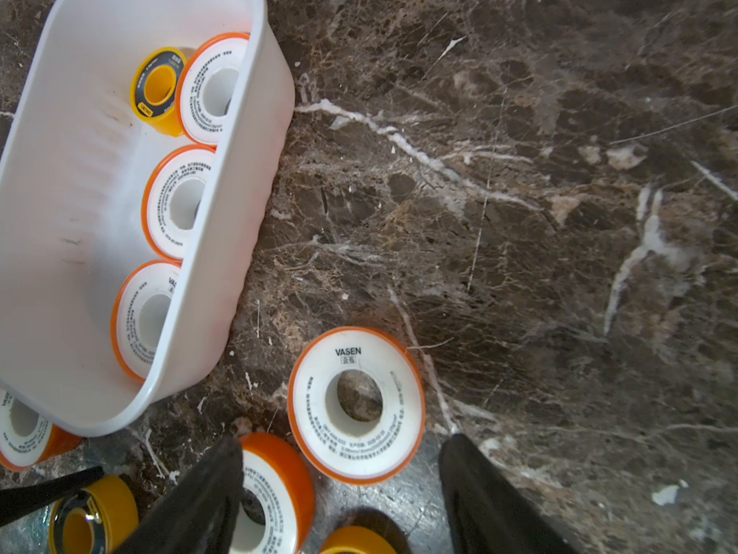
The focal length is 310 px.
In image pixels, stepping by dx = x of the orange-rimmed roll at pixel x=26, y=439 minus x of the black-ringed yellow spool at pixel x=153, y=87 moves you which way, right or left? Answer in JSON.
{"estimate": "left"}
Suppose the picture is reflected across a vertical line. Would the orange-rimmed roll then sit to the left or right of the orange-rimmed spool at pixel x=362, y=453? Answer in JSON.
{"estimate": "right"}
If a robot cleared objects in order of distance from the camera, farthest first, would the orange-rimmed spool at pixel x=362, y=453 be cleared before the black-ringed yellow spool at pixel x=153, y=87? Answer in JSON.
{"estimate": "no"}
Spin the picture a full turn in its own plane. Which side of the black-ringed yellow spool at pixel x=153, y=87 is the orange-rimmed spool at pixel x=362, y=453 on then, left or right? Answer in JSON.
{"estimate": "right"}
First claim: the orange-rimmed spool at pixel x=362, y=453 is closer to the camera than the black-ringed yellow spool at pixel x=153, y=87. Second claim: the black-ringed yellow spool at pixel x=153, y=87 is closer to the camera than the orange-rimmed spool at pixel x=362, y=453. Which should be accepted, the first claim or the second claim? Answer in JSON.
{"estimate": "the first claim"}
